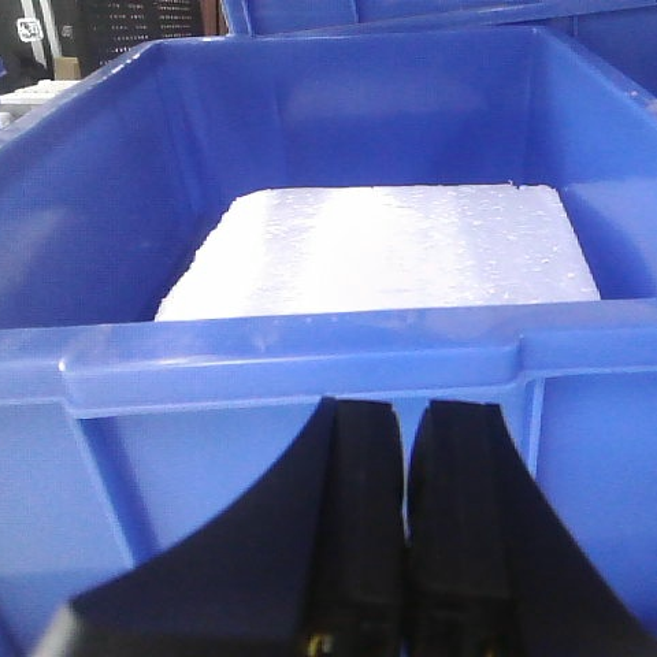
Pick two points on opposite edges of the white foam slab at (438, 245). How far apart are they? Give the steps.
Physical span: about 24.1 cm
Edges: (196, 256), (576, 239)
Span in the image = sqrt((576 - 196)^2 + (256 - 239)^2) = 380 px
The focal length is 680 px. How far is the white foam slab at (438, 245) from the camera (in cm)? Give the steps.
Distance from the camera = focal length * physical span / span in the image = 680 * 24.1 / 380 = 43.1 cm
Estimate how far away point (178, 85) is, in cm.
60.1
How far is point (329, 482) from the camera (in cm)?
9.8
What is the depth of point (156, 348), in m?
0.179
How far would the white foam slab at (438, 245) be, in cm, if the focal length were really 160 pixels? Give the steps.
Distance from the camera = focal length * physical span / span in the image = 160 * 24.1 / 380 = 10.1 cm
